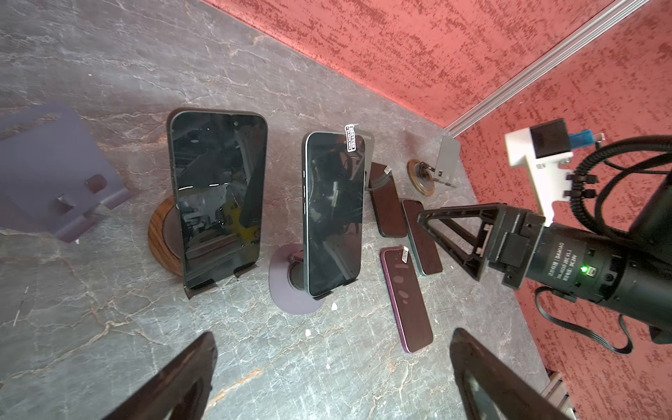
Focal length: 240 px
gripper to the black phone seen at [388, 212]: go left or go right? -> From what I can see, right.
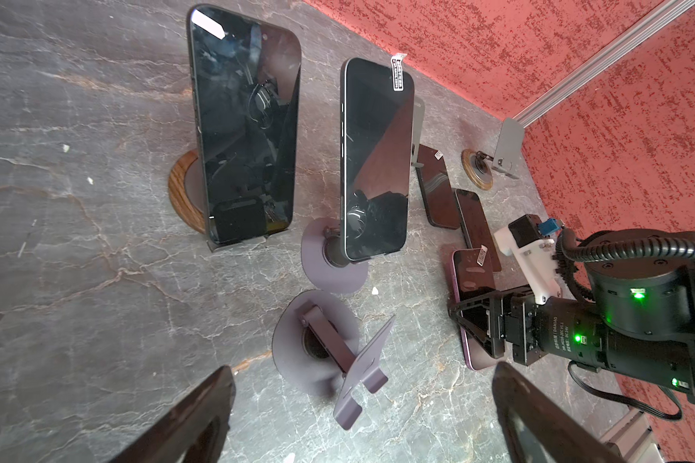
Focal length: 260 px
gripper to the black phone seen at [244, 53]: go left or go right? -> From what I can see, left.
